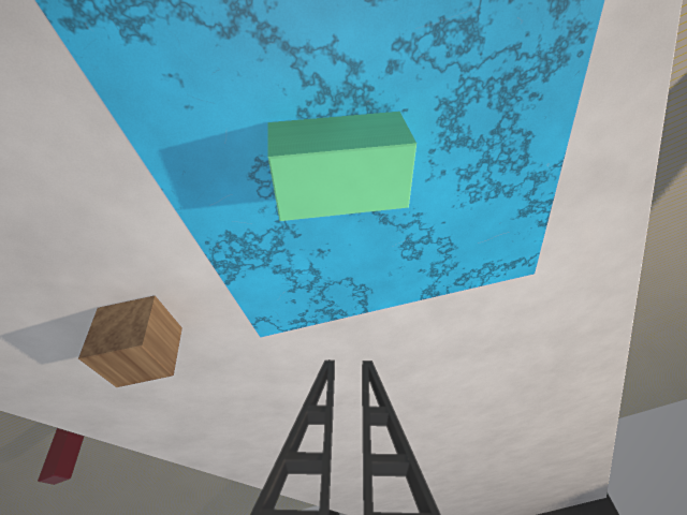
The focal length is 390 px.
Which is in closer range of the fingertips, the surface at [176, 402] or the cube seen at [132, 342]?
A: the surface at [176, 402] B: the cube seen at [132, 342]
Answer:
B
How far do the fingertips need to slide left or right to match up with the surface at [424, 194]?
A: right by 53 millimetres B: left by 53 millimetres
Answer:
A
Advance the TCP 300 millimetres along its approach direction: would it remain short of the block seen at [340, 164]?
A: No B: Yes
Answer:
A
